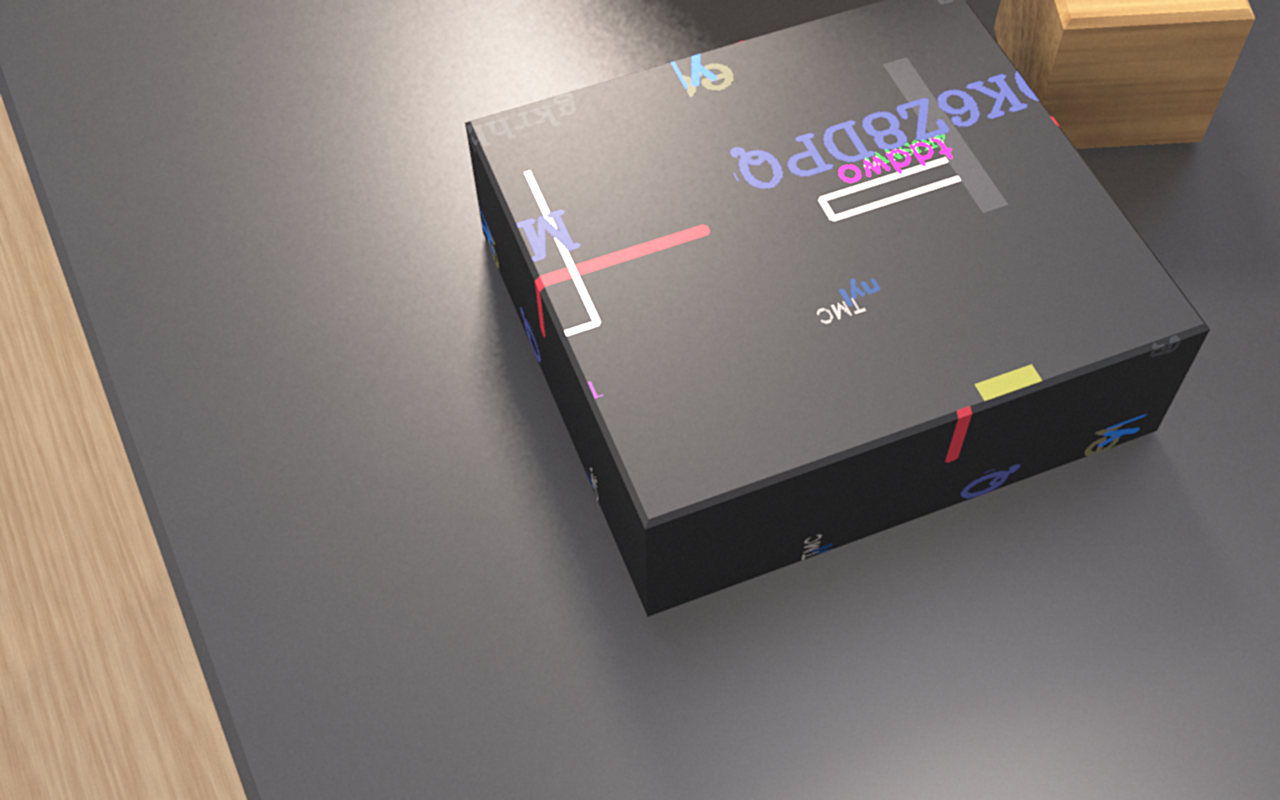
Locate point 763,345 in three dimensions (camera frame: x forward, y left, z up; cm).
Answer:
(20.6, -1.7, 0.8)

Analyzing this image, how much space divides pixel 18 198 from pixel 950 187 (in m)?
1.308

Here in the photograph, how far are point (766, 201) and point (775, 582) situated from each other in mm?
56

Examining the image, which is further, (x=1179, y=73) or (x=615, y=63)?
(x=615, y=63)

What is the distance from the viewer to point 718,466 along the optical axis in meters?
0.195

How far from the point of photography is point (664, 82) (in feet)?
0.765

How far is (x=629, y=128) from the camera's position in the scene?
228 mm

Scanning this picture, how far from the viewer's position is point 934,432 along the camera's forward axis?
0.200 meters

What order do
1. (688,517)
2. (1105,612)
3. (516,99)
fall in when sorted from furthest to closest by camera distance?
(516,99) → (1105,612) → (688,517)

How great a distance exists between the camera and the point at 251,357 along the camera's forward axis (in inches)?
9.47

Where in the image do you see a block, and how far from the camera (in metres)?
(1126, 64), 0.244 metres

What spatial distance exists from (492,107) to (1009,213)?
100 millimetres

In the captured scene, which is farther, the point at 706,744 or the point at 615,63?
the point at 615,63

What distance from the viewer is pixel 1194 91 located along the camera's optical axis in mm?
250

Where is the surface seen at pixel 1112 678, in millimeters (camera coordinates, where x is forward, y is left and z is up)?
(208, -66, -39)

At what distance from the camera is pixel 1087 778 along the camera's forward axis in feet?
0.658

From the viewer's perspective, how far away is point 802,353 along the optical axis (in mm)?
205

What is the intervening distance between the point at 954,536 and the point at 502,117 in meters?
0.094
